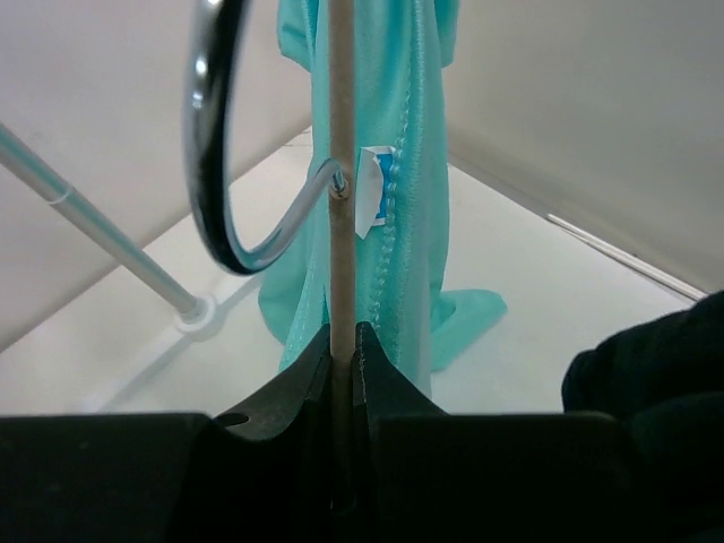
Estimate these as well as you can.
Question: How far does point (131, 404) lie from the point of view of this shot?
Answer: 52.8 cm

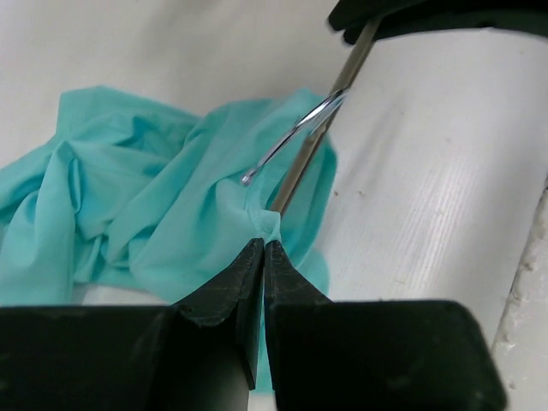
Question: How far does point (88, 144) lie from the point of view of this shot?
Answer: 32.1 cm

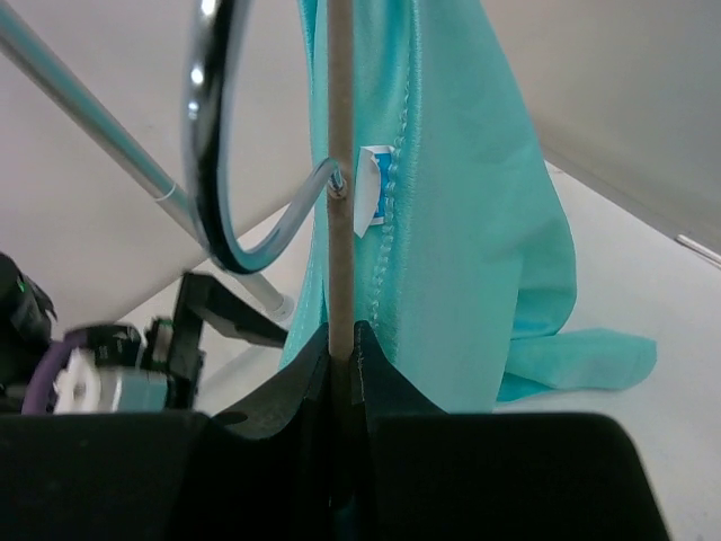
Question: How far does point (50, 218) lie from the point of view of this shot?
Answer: 54.1 cm

